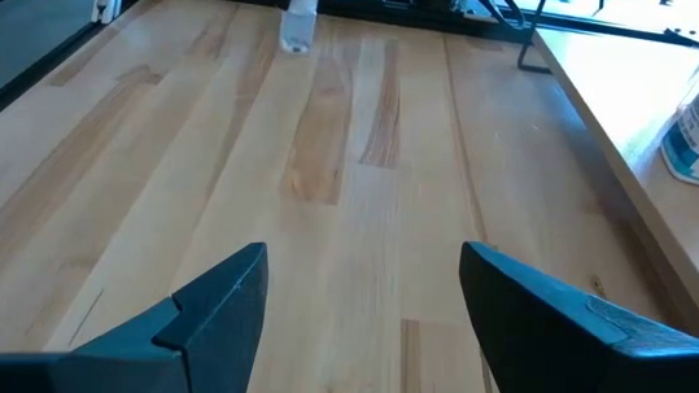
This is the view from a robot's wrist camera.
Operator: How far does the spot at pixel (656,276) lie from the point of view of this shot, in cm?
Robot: 28.1
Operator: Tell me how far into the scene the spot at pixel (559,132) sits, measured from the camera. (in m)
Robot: 0.396
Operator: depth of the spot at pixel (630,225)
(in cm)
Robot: 31.5
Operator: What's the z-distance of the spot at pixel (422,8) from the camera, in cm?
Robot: 52.5
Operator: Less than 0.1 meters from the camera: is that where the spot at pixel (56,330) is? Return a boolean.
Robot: False
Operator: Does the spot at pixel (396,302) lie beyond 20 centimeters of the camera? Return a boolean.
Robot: True
